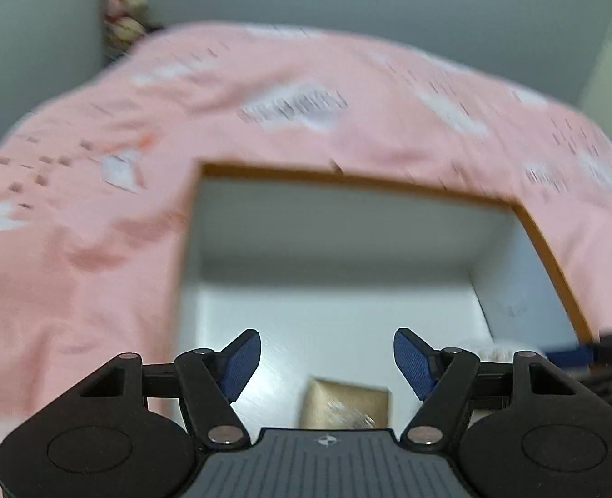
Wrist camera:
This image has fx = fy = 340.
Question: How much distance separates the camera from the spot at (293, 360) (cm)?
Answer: Looks like 27.0 cm.

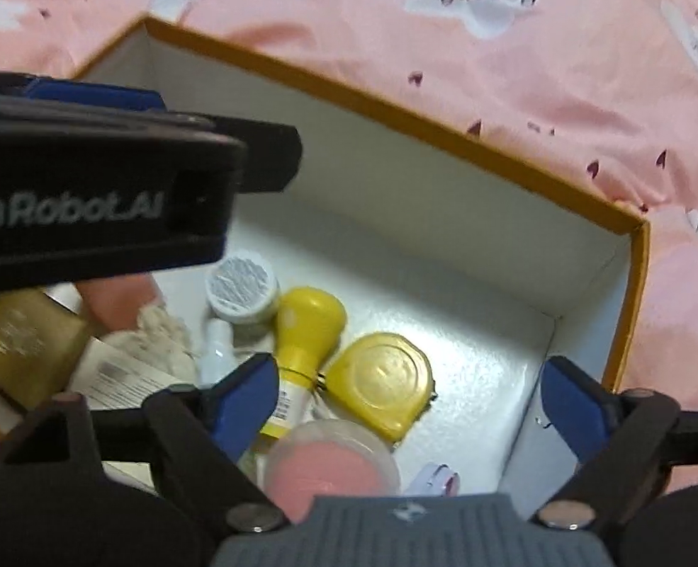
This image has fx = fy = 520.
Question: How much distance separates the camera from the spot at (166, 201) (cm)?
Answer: Looks like 8.5 cm.

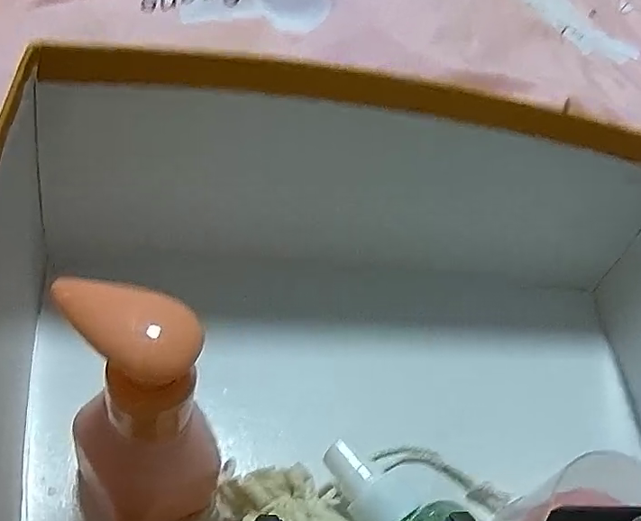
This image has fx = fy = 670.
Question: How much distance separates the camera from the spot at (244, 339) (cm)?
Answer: Looks like 29.0 cm.

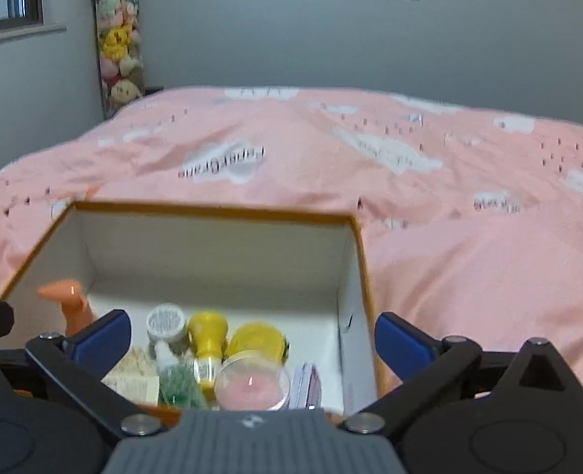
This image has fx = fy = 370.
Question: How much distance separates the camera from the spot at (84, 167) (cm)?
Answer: Looks like 67.7 cm.

